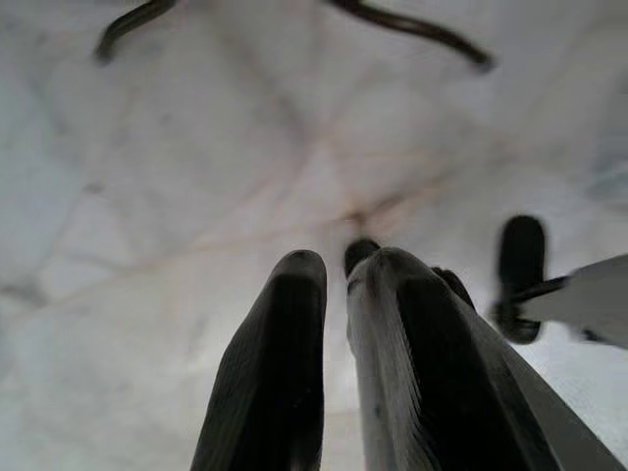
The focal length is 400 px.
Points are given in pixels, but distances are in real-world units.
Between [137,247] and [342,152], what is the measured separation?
0.412 m

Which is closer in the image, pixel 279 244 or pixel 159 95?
pixel 279 244

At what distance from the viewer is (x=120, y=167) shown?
2.503 feet

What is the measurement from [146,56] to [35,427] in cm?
75.6

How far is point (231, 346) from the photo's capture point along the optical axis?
0.235 feet

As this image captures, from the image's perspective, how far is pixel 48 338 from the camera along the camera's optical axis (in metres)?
0.767

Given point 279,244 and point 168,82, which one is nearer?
point 279,244

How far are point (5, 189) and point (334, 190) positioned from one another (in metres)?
0.667

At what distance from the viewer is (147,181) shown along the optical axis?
747mm

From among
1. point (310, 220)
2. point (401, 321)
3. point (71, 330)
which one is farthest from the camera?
point (71, 330)

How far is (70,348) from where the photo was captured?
75.9 cm

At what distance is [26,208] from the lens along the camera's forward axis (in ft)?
2.584

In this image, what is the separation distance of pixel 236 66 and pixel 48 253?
514 mm

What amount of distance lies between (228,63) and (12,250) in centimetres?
56.3

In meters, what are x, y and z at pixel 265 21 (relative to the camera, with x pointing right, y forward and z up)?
(-0.095, 0.734, 0.393)

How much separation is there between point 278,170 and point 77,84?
463mm

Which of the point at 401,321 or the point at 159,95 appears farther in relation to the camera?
the point at 159,95

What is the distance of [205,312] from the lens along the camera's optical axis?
0.695m

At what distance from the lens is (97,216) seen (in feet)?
2.499

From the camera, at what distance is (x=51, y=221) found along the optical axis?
0.778 m

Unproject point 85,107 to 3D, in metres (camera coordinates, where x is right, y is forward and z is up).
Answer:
(-0.456, 0.782, 0.249)

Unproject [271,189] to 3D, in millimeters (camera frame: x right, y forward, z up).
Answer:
(-77, 679, 75)

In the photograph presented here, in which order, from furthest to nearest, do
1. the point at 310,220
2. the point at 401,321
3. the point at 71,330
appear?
the point at 71,330 > the point at 310,220 > the point at 401,321
